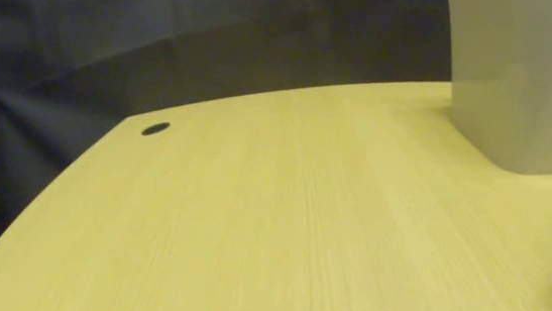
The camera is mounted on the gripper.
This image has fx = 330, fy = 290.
Query: Estimate how far from the lens pixel x=228, y=290 is. A rough figure will do.
Result: 196 millimeters.
Query: Estimate how far from the lens pixel x=543, y=132 is. A rough figure will do.
Result: 249 millimeters.
Query: Estimate how far from the lens pixel x=150, y=60 is. A rough figure will do.
Result: 683 millimeters.
